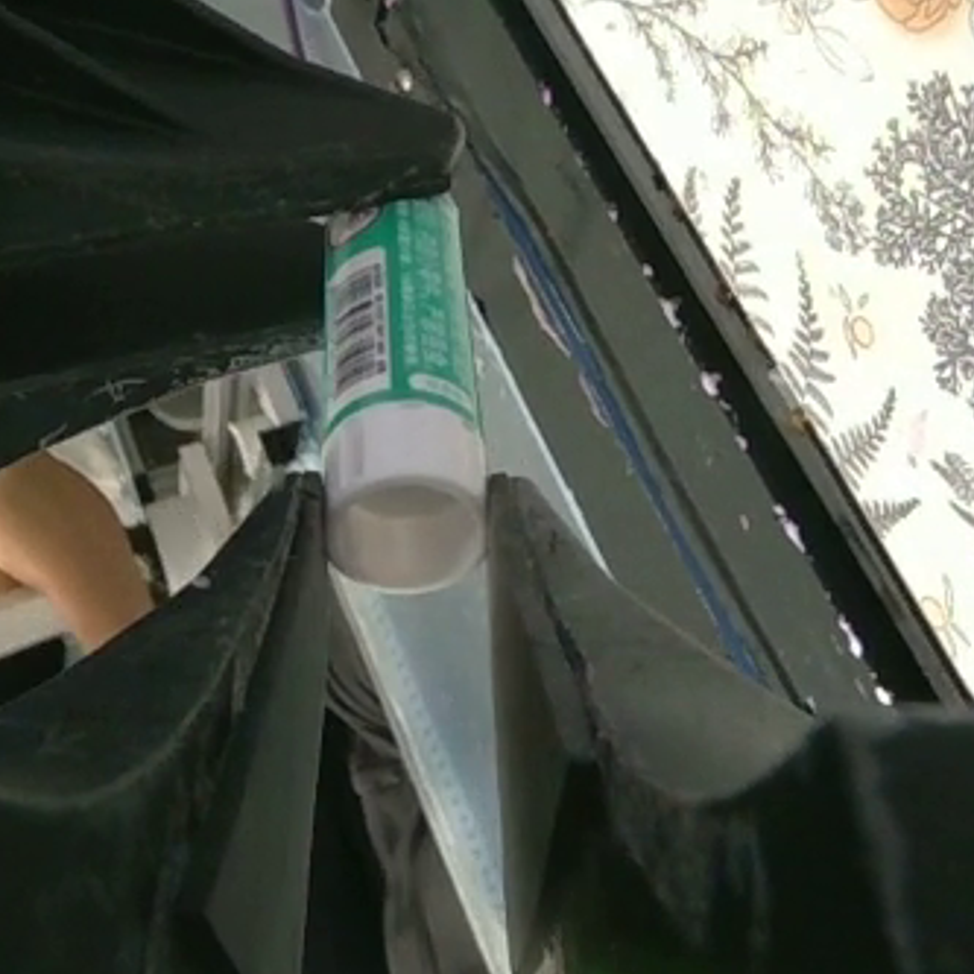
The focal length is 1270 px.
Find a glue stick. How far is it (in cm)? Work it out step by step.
Location: (408, 545)
Endpoints: (328, 401), (474, 392)
Span in the image = √((474 - 328)² + (401 - 392)²) = 146 px
Actual span ≈ 1.7 cm
Depth = focal length · actual span / span in the image = 1270 · 1.7 / 146 = 14.8 cm
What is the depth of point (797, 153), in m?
0.316
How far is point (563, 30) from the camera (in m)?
0.409
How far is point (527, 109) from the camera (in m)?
0.442
